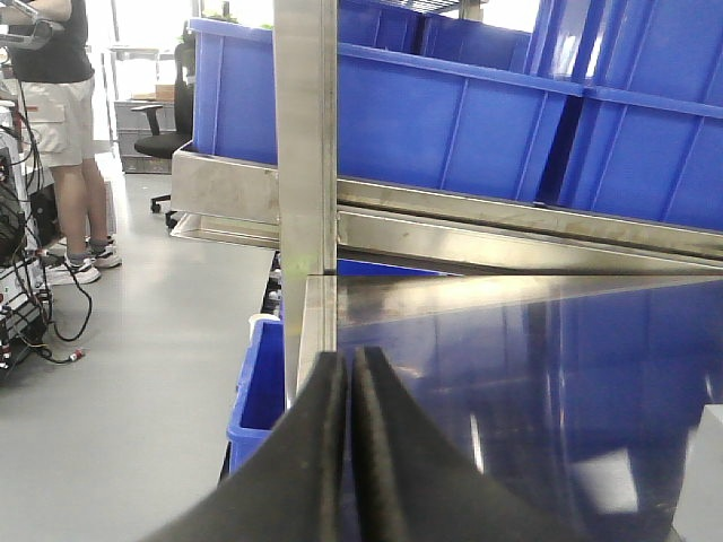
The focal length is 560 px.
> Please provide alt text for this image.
A shiny metal workstation holds a row of blue containers, while a person in shorts stands in the background.
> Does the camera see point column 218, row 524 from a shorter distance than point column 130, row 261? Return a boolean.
true
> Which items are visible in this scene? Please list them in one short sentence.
The scene contains blue containers, metal shelving, a reflective metal surface, a black office chair, a person, some cables and a dark, blurred object in the foreground.
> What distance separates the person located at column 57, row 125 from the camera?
roughly 7.9 ft
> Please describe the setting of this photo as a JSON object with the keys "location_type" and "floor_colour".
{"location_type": "indoor workspace", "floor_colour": "grey"}
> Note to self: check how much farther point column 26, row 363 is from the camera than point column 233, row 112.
roughly 4.4 ft
